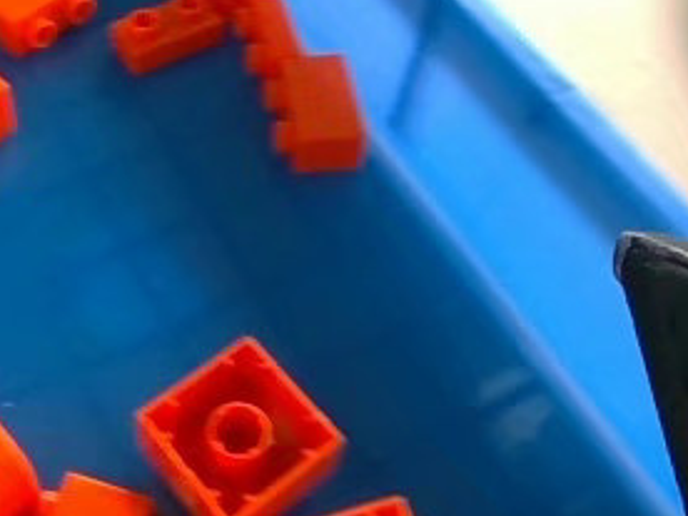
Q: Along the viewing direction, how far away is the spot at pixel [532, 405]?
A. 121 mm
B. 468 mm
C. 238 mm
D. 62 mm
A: C. 238 mm
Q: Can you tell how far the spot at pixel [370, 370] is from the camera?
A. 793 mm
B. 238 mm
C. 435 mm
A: B. 238 mm
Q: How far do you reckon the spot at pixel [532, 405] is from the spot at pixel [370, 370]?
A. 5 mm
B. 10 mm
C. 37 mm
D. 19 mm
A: C. 37 mm
